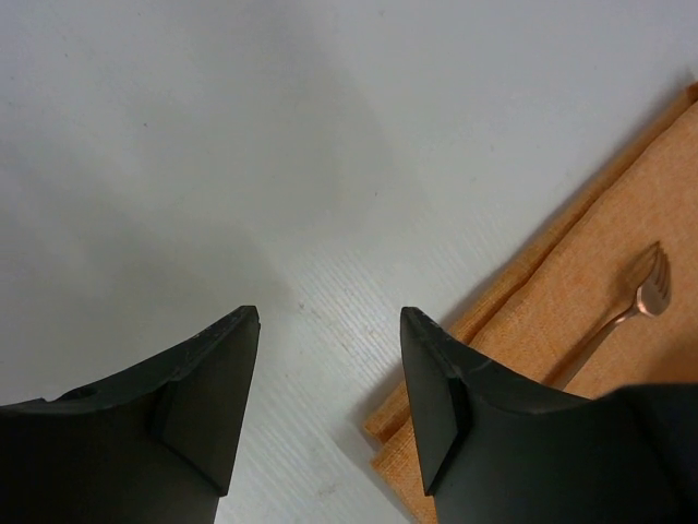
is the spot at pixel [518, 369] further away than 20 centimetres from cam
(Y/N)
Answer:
Y
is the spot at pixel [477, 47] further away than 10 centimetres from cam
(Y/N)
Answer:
Y
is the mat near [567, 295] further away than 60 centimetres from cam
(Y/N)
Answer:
N
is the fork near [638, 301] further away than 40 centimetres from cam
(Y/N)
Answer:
N
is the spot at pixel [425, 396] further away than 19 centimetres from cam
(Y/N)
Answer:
N
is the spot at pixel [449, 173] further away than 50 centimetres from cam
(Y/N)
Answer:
N
